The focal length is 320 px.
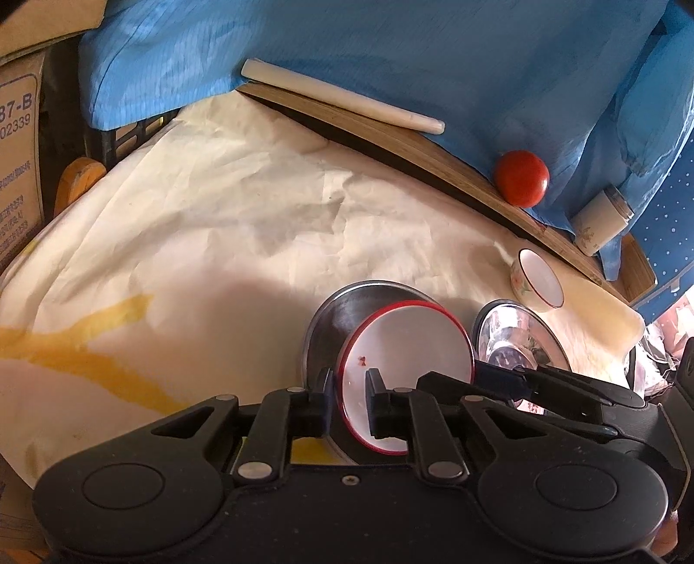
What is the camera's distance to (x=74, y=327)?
0.129 m

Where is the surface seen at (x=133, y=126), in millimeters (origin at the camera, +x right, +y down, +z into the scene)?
(-197, -156, 215)

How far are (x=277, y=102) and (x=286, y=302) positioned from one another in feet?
0.697

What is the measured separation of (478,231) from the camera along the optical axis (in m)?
0.392

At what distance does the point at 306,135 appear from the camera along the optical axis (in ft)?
1.091

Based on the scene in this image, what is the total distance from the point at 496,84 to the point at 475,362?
325 mm

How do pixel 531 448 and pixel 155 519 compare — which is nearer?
pixel 155 519

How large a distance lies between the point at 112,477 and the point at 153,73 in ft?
0.853

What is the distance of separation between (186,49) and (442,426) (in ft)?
0.979

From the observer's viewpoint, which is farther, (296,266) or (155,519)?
(296,266)

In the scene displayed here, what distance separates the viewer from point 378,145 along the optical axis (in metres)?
0.312

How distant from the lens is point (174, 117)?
0.265m

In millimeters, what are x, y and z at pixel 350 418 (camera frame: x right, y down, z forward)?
(0, 54, 139)

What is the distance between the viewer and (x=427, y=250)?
0.335 meters

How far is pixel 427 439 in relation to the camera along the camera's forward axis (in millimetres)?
71

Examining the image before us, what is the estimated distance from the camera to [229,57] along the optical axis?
22.4 centimetres

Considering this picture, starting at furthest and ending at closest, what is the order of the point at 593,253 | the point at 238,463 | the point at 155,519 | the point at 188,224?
the point at 593,253 > the point at 188,224 > the point at 238,463 > the point at 155,519

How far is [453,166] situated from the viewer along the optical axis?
0.336 meters

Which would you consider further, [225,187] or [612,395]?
[225,187]

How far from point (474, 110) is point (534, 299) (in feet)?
0.785

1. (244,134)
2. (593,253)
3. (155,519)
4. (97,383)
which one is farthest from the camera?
(593,253)

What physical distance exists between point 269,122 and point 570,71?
0.348m

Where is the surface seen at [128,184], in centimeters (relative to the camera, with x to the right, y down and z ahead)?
(-16.5, -8.4, 18.8)
